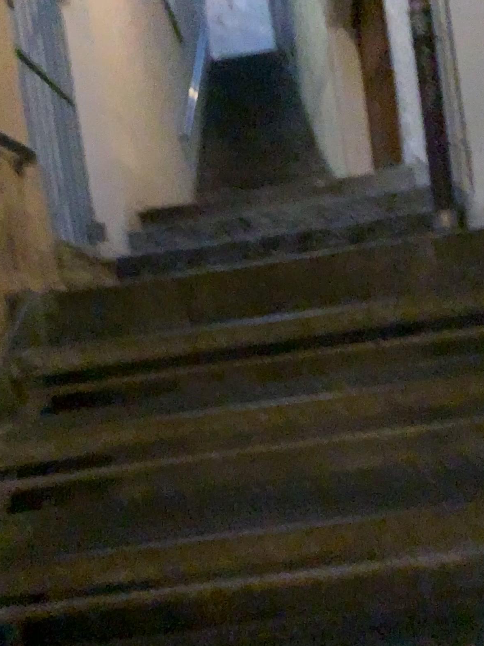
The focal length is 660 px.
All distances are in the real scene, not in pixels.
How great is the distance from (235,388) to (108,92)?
9.13 ft

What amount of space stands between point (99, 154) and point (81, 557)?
3.03 metres

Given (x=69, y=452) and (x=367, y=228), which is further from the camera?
(x=367, y=228)

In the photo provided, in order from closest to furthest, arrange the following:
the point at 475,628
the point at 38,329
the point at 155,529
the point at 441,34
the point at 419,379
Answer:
the point at 475,628 → the point at 155,529 → the point at 419,379 → the point at 38,329 → the point at 441,34

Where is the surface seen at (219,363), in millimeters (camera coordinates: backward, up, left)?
(-1777, -110, 60)

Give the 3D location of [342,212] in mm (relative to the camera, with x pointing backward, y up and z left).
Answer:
(-3652, 611, -561)

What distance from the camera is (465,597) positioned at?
4.52 feet

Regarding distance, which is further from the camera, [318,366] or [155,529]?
[318,366]

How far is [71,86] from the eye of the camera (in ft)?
11.6

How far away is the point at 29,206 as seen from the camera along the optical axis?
7.17 feet

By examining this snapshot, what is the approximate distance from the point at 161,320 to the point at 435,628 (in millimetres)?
1197

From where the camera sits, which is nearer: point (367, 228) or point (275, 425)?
point (275, 425)

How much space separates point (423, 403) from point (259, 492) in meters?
0.42

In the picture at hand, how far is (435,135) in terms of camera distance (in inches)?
140

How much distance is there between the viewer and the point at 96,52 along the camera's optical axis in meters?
3.89

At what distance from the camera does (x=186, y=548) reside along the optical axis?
1.15 meters

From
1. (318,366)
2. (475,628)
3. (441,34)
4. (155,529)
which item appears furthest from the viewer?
(441,34)

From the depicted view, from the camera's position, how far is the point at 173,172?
4.82 meters

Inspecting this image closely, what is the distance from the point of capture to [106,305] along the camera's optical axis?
212 centimetres

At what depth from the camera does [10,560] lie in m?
1.26

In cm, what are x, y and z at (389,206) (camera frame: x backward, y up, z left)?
(-361, 64, -81)

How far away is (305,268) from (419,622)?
1.11 meters

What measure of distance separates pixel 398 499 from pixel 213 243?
2.49m
